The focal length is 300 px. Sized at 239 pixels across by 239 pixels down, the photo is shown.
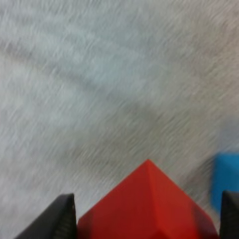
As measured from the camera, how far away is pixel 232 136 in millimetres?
222

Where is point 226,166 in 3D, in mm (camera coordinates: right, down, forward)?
(70, 30, 195)

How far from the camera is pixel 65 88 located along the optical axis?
20.8cm

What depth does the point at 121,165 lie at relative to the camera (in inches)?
8.70

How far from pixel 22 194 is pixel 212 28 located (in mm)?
177

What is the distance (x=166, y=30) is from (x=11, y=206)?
164 mm

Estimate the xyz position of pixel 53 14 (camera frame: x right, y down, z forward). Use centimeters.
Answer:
(-4.2, -6.7, 19.8)

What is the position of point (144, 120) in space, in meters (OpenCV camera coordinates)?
(0.018, 0.001, 0.216)

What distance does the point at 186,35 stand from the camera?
0.206 metres

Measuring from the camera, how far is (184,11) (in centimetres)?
20.3

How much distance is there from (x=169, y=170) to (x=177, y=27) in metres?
0.102

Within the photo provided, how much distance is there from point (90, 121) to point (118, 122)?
0.020 m

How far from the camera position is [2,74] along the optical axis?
0.203 metres

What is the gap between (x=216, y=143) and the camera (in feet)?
0.730

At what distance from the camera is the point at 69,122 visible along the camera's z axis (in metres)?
0.212

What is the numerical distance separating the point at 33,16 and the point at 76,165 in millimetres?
103

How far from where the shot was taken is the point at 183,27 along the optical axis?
8.08 inches

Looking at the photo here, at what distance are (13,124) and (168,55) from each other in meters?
0.116

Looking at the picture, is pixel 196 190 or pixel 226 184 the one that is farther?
pixel 196 190
